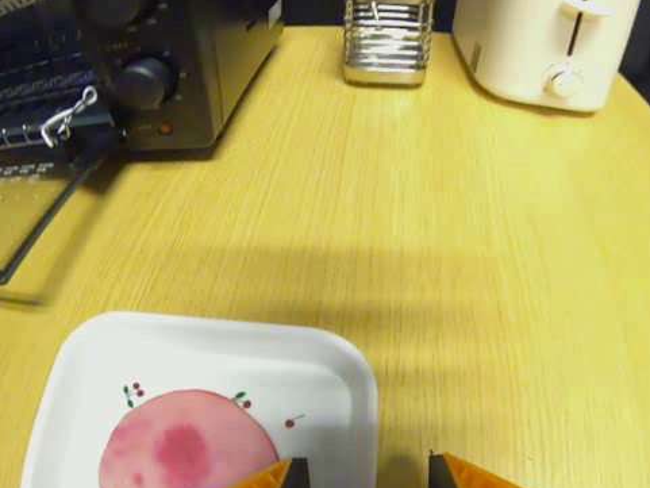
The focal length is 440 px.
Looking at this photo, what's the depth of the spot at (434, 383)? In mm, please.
186mm
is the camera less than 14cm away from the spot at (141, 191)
no
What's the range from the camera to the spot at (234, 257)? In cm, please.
24.5cm
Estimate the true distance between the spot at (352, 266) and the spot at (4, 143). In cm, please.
27.2cm
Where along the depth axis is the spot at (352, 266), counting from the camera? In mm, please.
237mm
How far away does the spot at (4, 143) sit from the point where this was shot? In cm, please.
25.4cm
